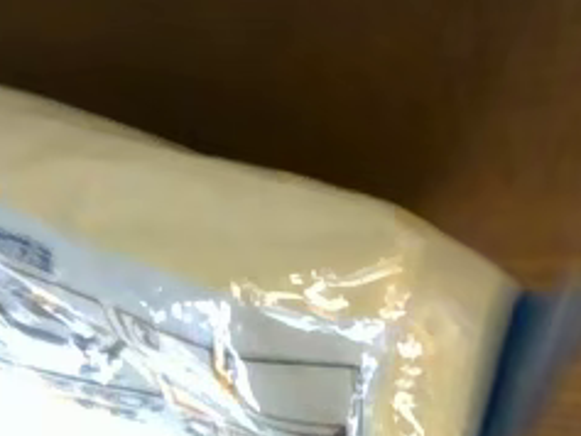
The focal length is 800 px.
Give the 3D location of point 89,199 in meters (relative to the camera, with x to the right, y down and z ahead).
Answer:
(-0.034, -0.003, 0.145)

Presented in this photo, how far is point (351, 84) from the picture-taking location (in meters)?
0.11

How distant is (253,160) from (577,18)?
0.184 ft

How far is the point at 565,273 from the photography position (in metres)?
0.10

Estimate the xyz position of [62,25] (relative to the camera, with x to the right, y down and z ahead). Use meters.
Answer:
(-0.036, -0.031, 0.141)

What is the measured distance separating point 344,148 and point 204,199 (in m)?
0.03

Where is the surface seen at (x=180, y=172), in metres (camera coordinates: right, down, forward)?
(-0.017, -0.007, 0.136)

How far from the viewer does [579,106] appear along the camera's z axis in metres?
0.09

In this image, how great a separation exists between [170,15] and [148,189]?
29 mm

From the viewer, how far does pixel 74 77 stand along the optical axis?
0.473ft

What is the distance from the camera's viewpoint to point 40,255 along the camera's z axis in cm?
15.6

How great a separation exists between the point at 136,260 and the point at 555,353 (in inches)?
2.86

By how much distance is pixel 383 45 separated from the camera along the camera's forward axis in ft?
0.35

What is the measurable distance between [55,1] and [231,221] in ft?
0.15

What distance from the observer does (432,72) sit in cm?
10.4

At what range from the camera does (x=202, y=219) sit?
0.441 ft

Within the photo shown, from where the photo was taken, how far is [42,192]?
0.15m
